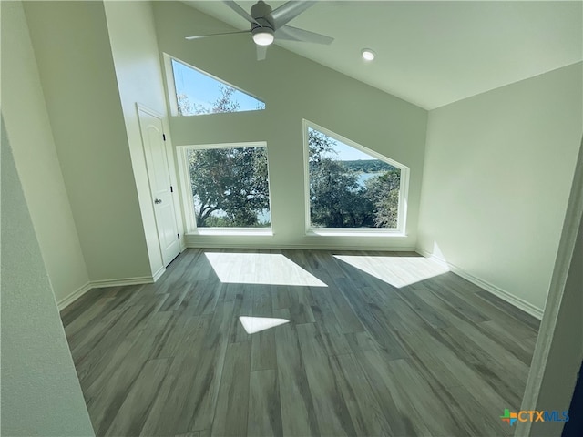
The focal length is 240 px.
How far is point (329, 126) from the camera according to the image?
3539mm

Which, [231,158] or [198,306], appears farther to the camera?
[231,158]

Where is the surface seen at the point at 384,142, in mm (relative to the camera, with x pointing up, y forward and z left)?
(1110, 3484, -1363)

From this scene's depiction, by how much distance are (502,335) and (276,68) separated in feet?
13.1

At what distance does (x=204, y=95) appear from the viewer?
3.71 m

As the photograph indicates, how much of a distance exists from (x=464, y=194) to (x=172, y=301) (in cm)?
357

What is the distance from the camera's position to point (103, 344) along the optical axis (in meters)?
1.98

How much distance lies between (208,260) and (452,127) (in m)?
3.77

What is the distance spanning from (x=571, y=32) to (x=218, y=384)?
3276mm

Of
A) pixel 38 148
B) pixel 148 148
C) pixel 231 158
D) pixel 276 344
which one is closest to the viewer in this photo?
pixel 276 344

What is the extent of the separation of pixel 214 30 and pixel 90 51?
1.73 m

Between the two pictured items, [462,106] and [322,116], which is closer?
[462,106]

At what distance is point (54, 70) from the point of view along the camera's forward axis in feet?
7.97

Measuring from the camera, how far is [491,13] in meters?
1.64

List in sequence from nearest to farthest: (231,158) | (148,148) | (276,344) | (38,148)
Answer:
(276,344) < (38,148) < (148,148) < (231,158)

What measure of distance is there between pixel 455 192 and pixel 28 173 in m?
4.62

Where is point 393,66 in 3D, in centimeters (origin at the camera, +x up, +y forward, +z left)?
(170, 266, -113)

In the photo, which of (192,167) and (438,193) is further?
(192,167)

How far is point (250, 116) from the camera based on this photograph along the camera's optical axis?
3613 mm

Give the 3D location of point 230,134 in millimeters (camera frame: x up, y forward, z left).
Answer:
(1305, 3697, 953)

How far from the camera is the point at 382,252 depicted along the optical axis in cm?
380

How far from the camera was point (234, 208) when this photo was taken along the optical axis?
4.16 metres

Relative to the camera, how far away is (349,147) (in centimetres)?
368
